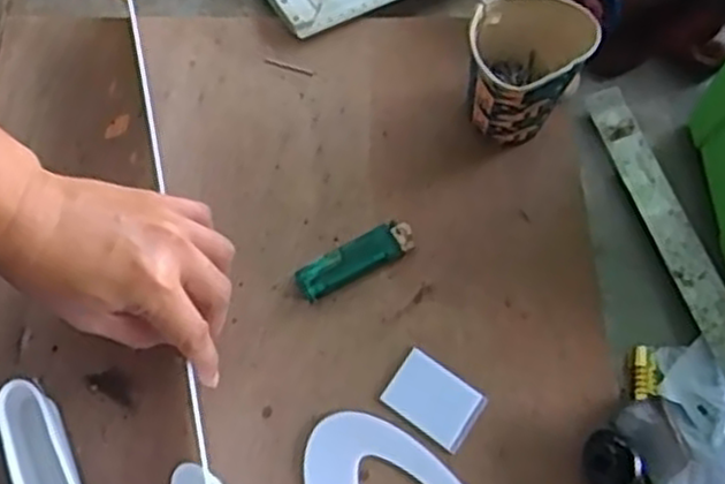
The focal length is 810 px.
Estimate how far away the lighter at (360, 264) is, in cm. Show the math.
Edge pixels: (297, 288), (411, 231)
True size ≈ 8.3 cm
Size in pixels = √((411 - 297)² + (288 - 231)²) = 127 px
Distance from the camera = focal length × true size / size in pixels = 810 × 8.3 / 127 = 52.9 cm
